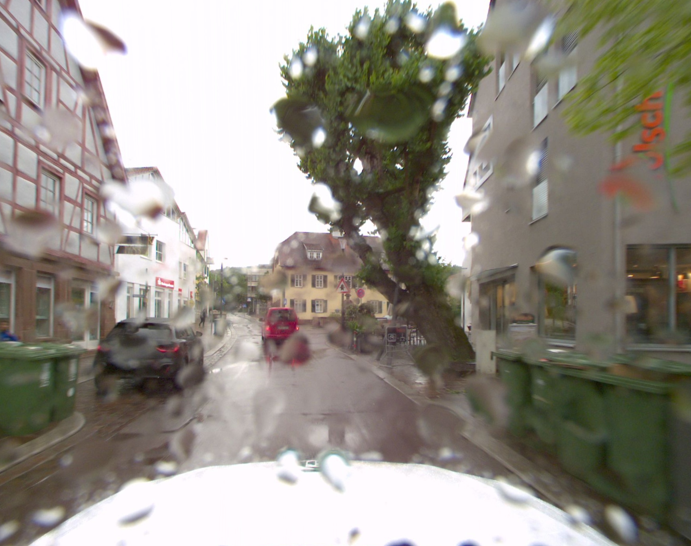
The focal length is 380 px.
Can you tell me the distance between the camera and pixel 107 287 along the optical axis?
12747 millimetres

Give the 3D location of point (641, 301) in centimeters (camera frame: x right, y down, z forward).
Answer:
(1042, 112, 1462)

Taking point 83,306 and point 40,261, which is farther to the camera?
point 83,306

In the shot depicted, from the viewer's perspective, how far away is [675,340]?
9.36 meters

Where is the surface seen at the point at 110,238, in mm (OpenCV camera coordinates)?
(-8415, -1198, 13064)

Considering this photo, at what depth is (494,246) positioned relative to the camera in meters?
16.4

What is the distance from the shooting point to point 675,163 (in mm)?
2970

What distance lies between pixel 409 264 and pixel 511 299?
7.39 metres

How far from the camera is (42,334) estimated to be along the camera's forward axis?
31.8ft

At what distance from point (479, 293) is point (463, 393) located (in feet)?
38.6

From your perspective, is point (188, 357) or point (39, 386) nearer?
point (39, 386)

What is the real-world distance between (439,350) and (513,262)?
509 cm

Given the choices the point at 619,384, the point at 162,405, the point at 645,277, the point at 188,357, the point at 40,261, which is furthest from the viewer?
the point at 645,277

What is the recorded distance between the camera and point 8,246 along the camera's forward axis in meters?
8.25

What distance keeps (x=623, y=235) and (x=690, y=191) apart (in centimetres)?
168

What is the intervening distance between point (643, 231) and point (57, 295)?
48.9 feet

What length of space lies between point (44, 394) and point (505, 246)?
14.8 m

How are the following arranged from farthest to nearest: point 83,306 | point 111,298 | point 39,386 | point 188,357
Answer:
point 111,298 → point 83,306 → point 188,357 → point 39,386

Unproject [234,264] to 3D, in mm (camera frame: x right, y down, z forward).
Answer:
(-10432, -644, 34968)

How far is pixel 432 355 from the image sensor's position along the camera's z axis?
11.5 meters

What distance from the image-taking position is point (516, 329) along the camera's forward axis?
916cm

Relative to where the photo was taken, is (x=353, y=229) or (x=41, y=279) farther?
(x=353, y=229)

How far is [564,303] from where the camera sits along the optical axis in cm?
1417
